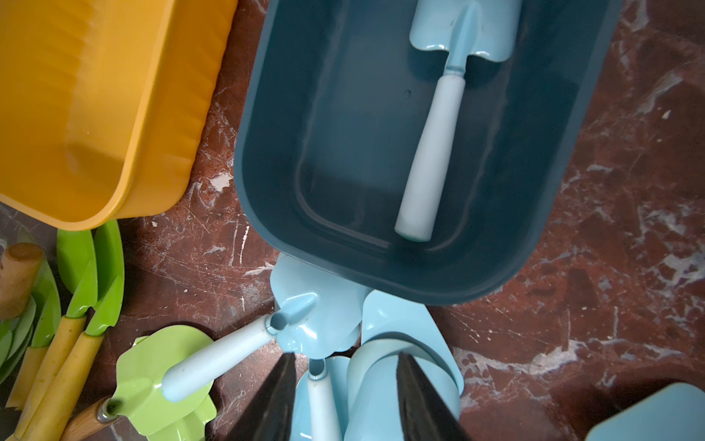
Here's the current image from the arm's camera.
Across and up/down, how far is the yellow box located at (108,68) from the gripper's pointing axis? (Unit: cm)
It's 22.6 cm left and 10.5 cm up.

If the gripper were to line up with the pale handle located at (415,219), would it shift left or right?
Right, that's it.

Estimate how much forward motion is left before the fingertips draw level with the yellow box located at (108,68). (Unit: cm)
20.4 cm or so.

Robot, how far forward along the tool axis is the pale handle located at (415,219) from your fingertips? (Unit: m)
0.089 m or so.

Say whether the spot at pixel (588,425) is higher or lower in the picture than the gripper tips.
In the picture, the spot at pixel (588,425) appears lower than the gripper tips.

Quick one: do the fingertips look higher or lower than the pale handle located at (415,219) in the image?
In the image, the fingertips appear lower than the pale handle located at (415,219).

